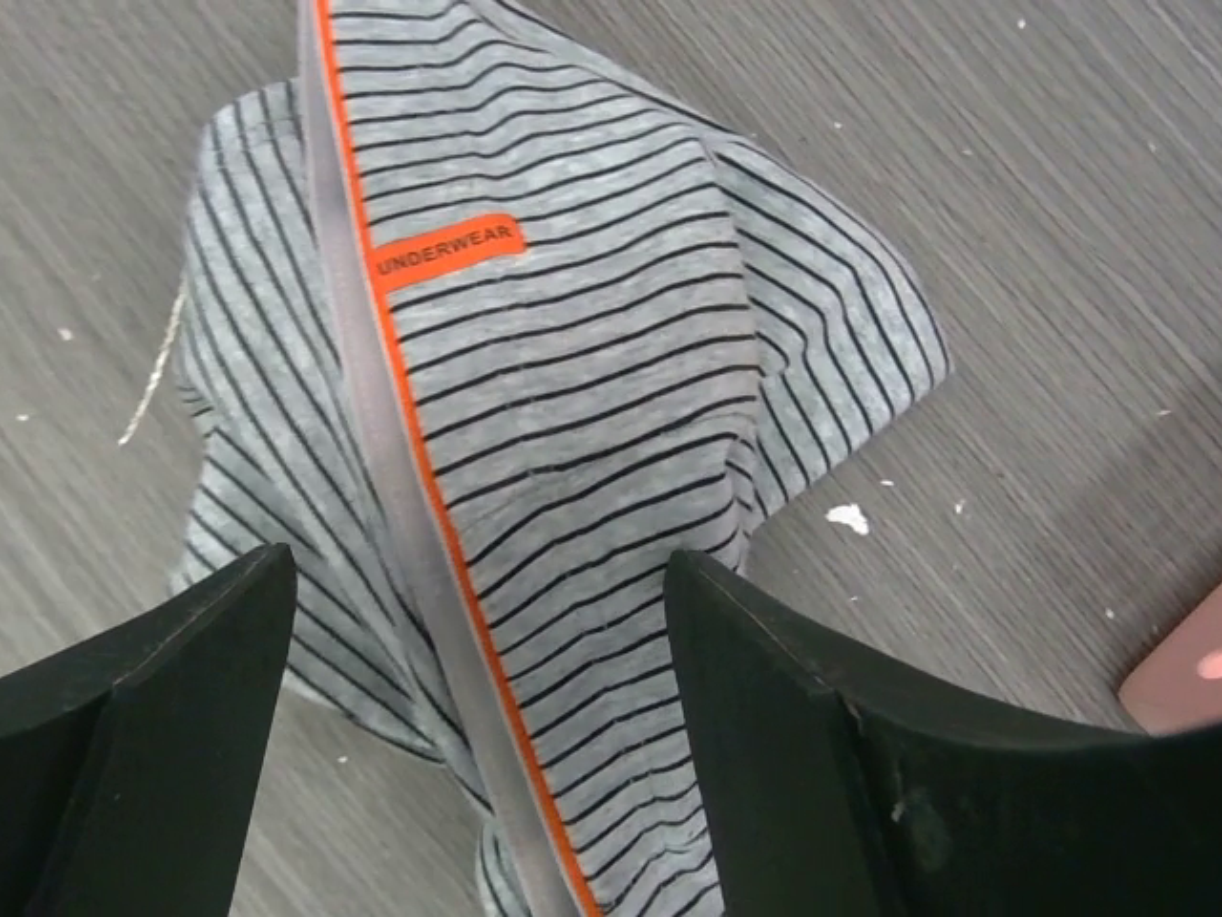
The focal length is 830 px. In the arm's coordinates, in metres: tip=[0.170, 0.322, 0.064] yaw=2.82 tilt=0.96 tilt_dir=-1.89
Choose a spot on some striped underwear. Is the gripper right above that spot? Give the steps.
Striped underwear: pixel (659, 333)
Where the gripper would land: (473, 568)
Gap right in the image ≈ 0.036 m
Gap up in the image ≈ 0.045 m
Image right, in the arm's axes = (cos(yaw), sin(yaw)) = (cos(2.82), sin(2.82)) = (-0.949, 0.316)
Image up, in the arm's axes = (-sin(yaw), cos(yaw)) = (-0.316, -0.949)
Move = gap right × image right + gap up × image up = 0.036 × (-0.949, 0.316) + 0.045 × (-0.316, -0.949) = (-0.048, -0.031) m
Goal = tip + move = (0.170, 0.322) + (-0.048, -0.031) = (0.122, 0.291) m
Length of the move = √((-0.048)² + (-0.031)²) = 0.057 m
Lined up (within 0.02 m)? 0.057 ≥ 0.02, so no
